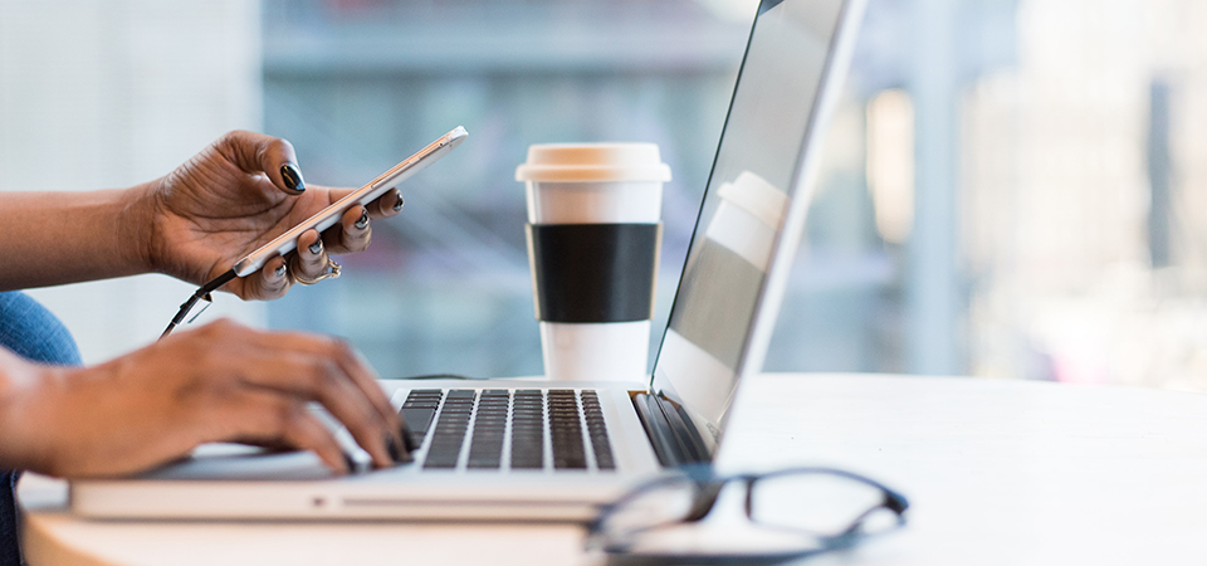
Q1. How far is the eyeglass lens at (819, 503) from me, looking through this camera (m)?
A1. 0.423

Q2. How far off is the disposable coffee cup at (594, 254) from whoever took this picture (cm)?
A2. 67.7

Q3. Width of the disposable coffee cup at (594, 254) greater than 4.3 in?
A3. No

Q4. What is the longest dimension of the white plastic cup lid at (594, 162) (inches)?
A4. 3.6

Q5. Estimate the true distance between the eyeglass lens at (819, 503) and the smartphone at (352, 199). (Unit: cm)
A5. 31.6

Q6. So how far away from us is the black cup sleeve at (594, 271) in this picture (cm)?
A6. 67.8

